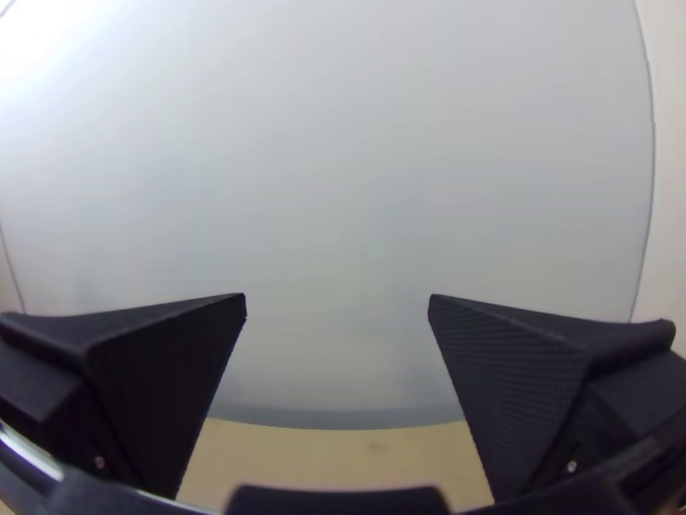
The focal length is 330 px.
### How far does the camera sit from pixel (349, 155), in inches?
19.2

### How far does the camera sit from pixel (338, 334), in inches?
23.7

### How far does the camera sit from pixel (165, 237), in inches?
22.5

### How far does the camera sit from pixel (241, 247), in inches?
22.0

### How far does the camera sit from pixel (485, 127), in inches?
17.7

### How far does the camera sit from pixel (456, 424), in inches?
19.6

